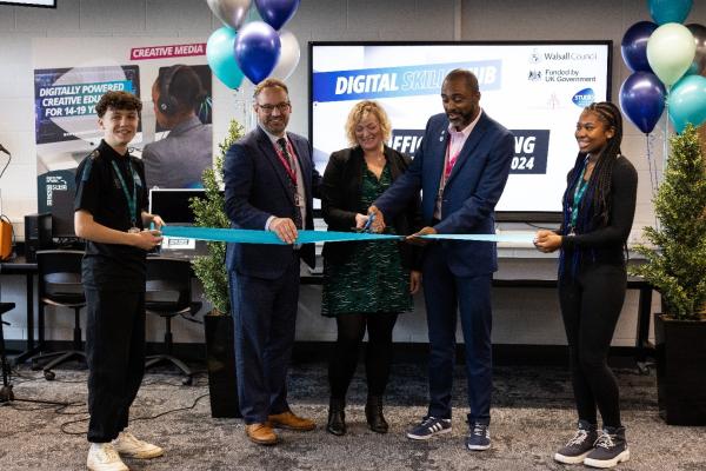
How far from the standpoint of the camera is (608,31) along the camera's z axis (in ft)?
18.2

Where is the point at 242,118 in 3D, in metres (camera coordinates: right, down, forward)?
(-0.82, -0.88, 5.75)

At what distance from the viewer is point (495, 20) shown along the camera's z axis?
559 cm

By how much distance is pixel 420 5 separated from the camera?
561 cm

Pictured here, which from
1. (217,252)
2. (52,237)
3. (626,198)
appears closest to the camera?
(626,198)

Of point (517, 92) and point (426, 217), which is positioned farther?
point (517, 92)

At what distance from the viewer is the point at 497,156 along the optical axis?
355 centimetres

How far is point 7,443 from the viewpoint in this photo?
12.3 ft

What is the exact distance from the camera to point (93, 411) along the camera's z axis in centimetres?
327

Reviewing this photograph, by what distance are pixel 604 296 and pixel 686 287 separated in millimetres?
1073

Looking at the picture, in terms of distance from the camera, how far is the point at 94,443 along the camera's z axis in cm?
332

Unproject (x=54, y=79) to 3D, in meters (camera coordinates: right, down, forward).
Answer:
(-2.24, -1.17, 5.79)

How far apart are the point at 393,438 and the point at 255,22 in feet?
8.02

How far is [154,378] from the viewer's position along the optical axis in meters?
5.08

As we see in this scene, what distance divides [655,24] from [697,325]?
198cm

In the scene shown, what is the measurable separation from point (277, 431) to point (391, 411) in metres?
0.71

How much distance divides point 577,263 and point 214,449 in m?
1.89

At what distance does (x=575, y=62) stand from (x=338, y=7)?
1762 mm

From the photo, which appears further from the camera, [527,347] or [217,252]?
[527,347]

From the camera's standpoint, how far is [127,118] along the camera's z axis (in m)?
3.19

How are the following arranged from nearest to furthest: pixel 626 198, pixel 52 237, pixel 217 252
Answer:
pixel 626 198
pixel 217 252
pixel 52 237

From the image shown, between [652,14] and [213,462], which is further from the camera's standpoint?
[652,14]

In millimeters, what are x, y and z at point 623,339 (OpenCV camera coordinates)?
(2016, 777, 5742)
